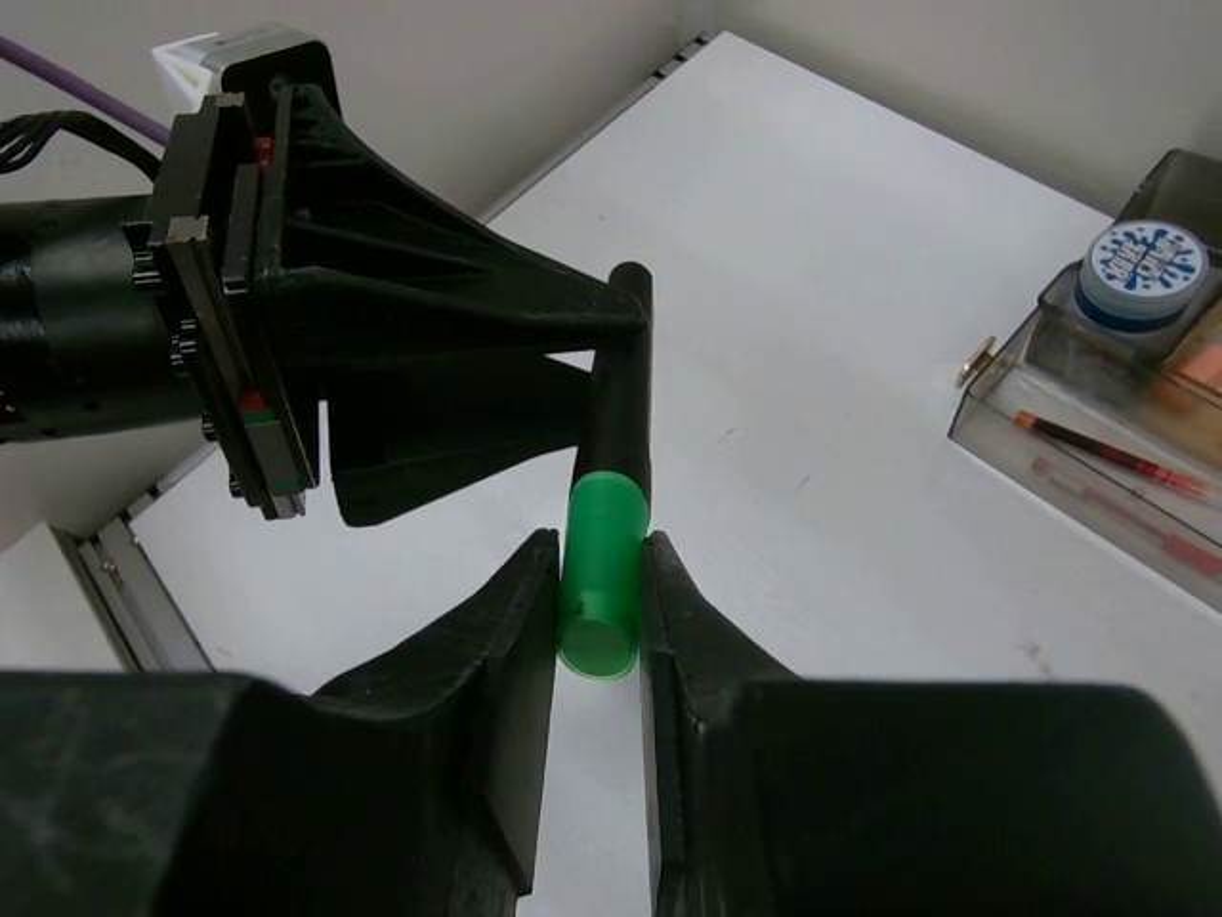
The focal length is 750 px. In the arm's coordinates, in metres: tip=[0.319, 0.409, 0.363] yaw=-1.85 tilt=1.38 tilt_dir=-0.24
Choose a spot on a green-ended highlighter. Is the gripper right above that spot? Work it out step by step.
Green-ended highlighter: at (608, 497)
Going straight down, the gripper lands at: (598, 549)
Gap right in the image ≈ 0.004 m
Gap up in the image ≈ 0.007 m
Image right, in the arm's axes = (cos(yaw), sin(yaw)) = (cos(-1.85), sin(-1.85)) = (-0.276, -0.961)
Image up, in the arm's axes = (-sin(yaw), cos(yaw)) = (0.961, -0.276)
Move = gap right × image right + gap up × image up = 0.004 × (-0.276, -0.961) + 0.007 × (0.961, -0.276) = (0.006, -0.006) m
Target = tip + move = (0.319, 0.409) + (0.006, -0.006) = (0.325, 0.403) m
Length of the move = √(0.006² + (-0.006)²) = 0.008 m
Lined up (within 0.02 m)? 0.008 < 0.02, so yes
